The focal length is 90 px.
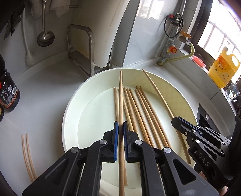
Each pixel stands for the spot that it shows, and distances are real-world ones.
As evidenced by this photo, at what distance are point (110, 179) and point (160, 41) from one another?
1.727ft

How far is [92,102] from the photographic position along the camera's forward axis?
8.47 inches

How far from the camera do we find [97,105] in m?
0.213

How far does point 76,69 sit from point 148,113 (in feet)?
0.983

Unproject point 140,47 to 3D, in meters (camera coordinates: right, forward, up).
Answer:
(0.071, 0.284, 0.188)

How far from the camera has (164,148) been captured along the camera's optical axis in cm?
6.7

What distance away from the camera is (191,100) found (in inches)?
13.83

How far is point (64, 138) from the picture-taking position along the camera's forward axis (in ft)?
0.342

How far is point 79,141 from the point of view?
0.514 ft

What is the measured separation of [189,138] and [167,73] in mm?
414

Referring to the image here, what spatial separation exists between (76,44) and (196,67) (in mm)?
563

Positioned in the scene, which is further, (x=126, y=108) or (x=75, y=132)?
(x=126, y=108)

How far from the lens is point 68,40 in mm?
285

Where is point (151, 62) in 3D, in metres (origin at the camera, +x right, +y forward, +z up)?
(0.152, 0.409, 0.190)

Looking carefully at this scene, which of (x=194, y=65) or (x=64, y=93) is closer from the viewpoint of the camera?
(x=64, y=93)

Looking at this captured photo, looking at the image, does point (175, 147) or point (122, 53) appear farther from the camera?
point (122, 53)

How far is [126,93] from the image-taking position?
0.804 feet

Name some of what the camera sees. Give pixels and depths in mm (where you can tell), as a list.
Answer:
- hanging ladle (45,37)
- wooden chopstick (120,96): 158 mm
- yellow jug (224,66)
- metal rack (84,45): 225 mm
- cream basin (71,105): 140 mm
